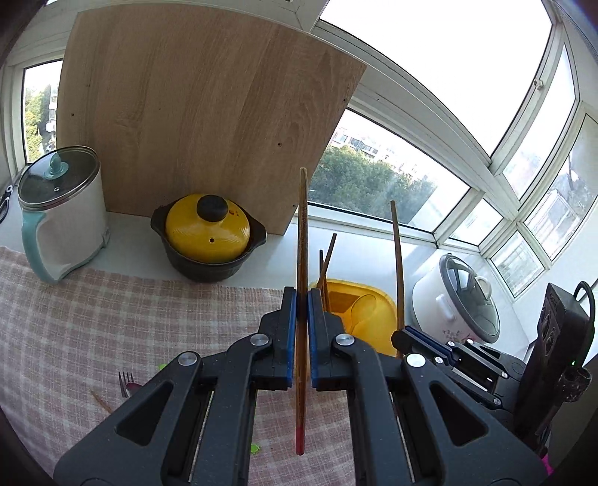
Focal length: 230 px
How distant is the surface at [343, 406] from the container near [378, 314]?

Somewhere around 17.0cm.

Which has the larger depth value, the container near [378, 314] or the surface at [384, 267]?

The surface at [384, 267].

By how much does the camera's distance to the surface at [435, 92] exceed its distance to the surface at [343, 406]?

Looks like 15.8cm.

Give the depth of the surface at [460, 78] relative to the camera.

Its depth is about 42.6cm.

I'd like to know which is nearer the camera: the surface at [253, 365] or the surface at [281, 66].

The surface at [253, 365] sits closer.

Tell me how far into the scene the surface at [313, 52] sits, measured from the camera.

Depth: 28.6cm.

